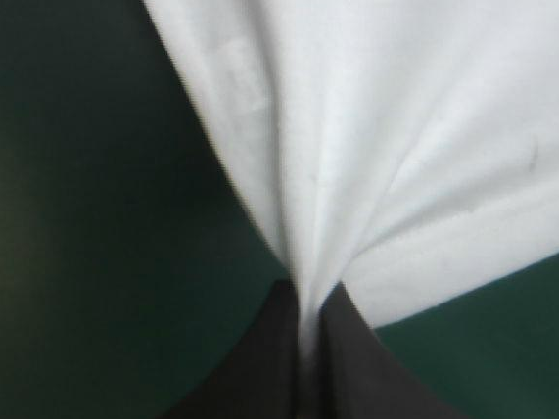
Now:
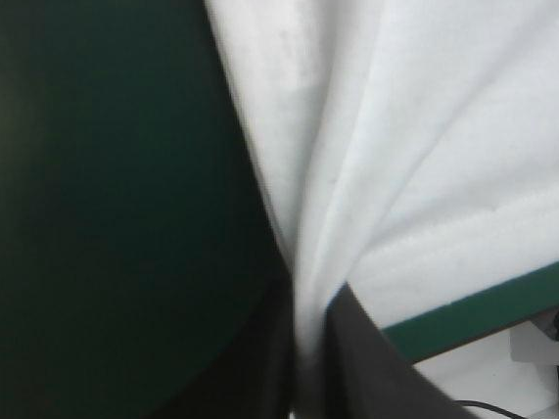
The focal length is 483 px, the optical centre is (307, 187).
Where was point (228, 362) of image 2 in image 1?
on the gripper
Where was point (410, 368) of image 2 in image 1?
on the gripper
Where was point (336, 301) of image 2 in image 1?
on the gripper
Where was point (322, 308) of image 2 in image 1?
moved
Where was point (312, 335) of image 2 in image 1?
moved
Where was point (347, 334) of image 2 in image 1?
on the gripper
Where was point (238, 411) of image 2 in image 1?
on the gripper
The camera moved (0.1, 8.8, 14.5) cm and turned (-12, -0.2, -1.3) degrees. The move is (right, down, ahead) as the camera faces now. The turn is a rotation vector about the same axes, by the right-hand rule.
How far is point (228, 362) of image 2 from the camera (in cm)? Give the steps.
In image 1: it moves with the camera, so can't triangulate
Estimated depth ~ 8.0 cm
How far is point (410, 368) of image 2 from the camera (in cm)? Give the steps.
In image 1: it moves with the camera, so can't triangulate
Estimated depth ~ 7.9 cm
